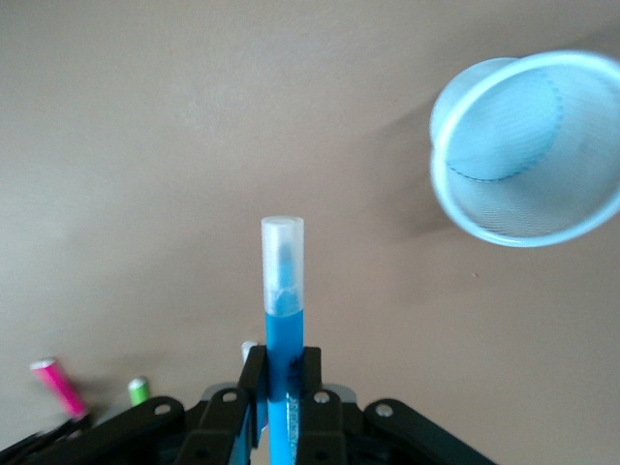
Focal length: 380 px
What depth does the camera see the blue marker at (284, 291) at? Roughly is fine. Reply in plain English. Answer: As far as I can tell, the blue marker at (284, 291) is 138 mm from the camera.
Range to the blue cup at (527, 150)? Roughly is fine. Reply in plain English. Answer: The distance between the lens and the blue cup at (527, 150) is 251 mm.
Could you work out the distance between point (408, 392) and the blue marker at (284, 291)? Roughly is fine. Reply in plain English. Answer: The segment joining point (408, 392) and the blue marker at (284, 291) has a length of 297 mm.
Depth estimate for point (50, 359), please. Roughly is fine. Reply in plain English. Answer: Looking through the camera, point (50, 359) is about 498 mm away.
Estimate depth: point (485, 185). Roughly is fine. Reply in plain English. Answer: Point (485, 185) is at a depth of 260 mm.
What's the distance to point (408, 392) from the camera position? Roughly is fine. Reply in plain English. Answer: The camera is separated from point (408, 392) by 377 mm.
